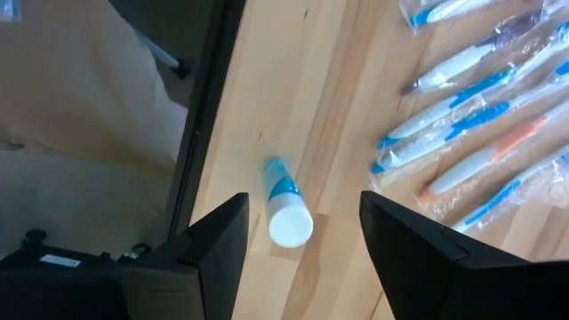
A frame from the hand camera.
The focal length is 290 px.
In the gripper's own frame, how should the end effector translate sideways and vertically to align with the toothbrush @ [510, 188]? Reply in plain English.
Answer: To line the gripper up with the toothbrush @ [510, 188] in its own frame, it should move 18.5 centimetres to the right and 5.5 centimetres down.
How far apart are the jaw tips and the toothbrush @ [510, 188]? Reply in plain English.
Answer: The straight-line distance between the gripper tips and the toothbrush @ [510, 188] is 23.0 centimetres.
